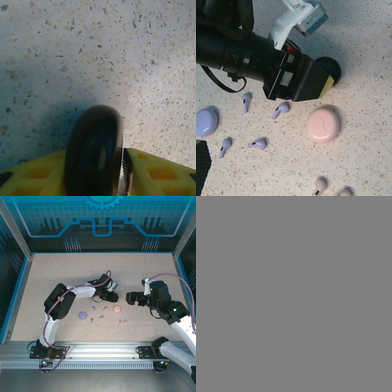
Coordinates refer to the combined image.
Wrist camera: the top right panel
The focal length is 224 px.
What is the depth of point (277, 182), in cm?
32.6
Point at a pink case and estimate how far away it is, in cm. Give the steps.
Location: (323, 124)
Edges: (323, 107), (323, 142)
Span in pixels = 142 - 107 = 35 px
Actual span ≈ 4.7 cm
Distance from the camera = focal length · actual span / span in pixels = 224 · 4.7 / 35 = 30.1 cm
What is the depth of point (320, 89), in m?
0.30
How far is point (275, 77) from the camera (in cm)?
26.0
